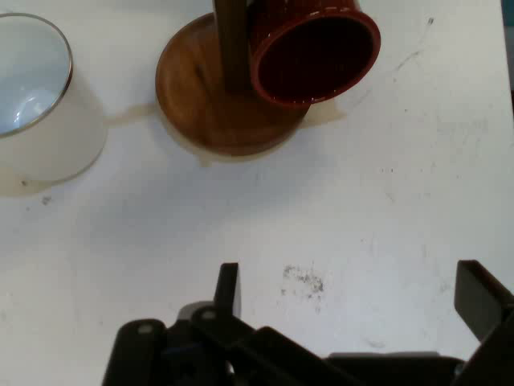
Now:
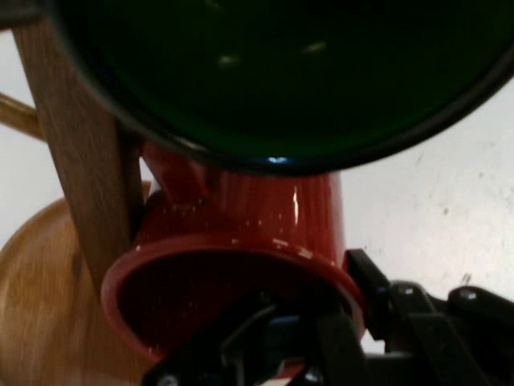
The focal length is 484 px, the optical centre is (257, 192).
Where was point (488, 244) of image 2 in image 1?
out of view
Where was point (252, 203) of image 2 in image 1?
out of view
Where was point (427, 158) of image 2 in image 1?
out of view
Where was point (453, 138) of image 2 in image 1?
out of view
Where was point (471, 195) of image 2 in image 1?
out of view
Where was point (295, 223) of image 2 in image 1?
out of view
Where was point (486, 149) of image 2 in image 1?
out of view
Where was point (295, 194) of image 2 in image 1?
out of view
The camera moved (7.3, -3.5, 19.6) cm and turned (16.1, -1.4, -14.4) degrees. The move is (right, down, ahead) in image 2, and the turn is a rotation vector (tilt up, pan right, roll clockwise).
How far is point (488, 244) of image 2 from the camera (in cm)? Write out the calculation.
Match in image 1: out of view, so can't triangulate
Estimated depth ≈ 31.6 cm
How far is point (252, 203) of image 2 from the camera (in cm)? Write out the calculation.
Match in image 1: out of view, so can't triangulate
Estimated depth ≈ 14.4 cm
